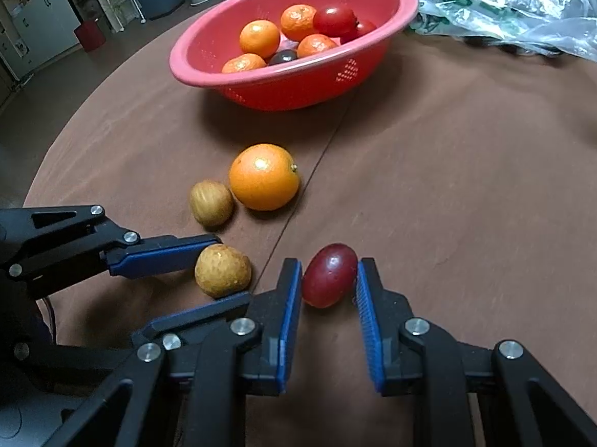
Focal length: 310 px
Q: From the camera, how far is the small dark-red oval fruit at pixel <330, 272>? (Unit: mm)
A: 117
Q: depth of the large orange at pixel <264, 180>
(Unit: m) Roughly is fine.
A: 0.15
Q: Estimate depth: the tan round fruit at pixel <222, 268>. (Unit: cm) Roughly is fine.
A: 14
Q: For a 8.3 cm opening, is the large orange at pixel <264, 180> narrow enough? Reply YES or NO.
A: YES
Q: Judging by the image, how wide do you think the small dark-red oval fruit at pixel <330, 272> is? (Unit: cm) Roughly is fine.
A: 2
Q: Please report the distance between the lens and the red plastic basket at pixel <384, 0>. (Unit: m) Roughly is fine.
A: 0.22
